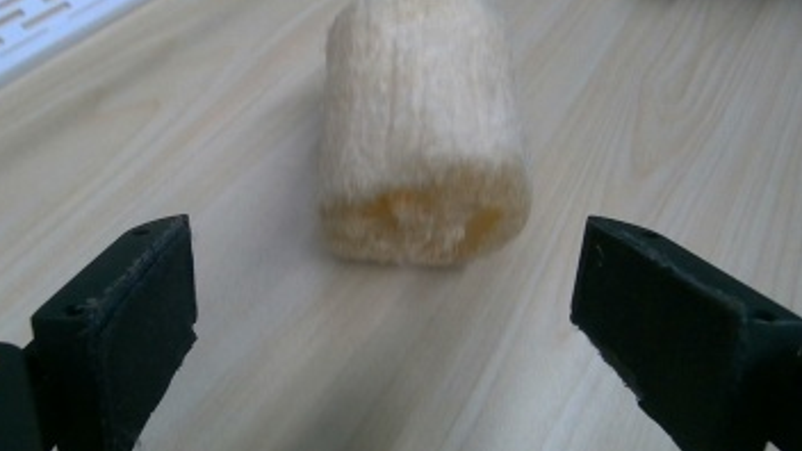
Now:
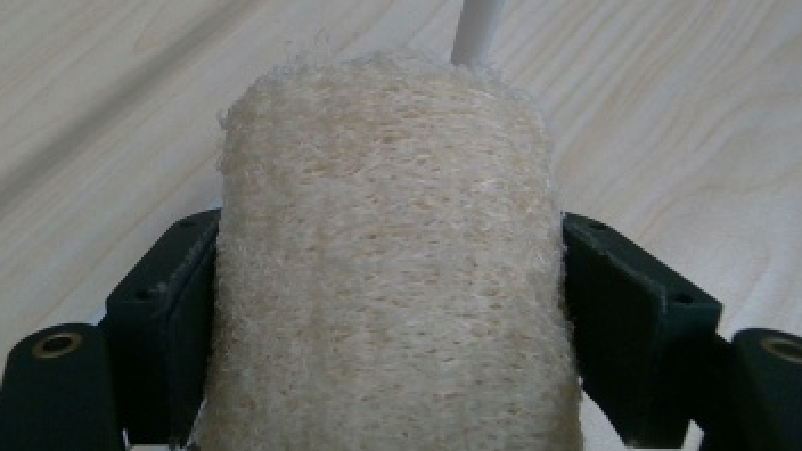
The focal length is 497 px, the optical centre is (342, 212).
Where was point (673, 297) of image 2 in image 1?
on the gripper
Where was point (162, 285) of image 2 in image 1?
on the gripper
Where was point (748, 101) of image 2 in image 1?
out of view
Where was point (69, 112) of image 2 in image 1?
out of view
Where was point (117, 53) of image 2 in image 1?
out of view
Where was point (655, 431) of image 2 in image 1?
on the gripper
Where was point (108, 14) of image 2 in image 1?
out of view
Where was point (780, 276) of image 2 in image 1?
out of view
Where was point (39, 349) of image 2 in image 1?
on the gripper
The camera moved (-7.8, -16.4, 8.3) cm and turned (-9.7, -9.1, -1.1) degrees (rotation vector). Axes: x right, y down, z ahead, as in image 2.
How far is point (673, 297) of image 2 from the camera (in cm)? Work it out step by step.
Match in image 1: it moves with the camera, so can't triangulate
Depth by eye ≈ 6.5 cm
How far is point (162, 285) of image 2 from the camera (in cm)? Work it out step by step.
Match in image 1: it moves with the camera, so can't triangulate
Depth by eye ≈ 6.6 cm
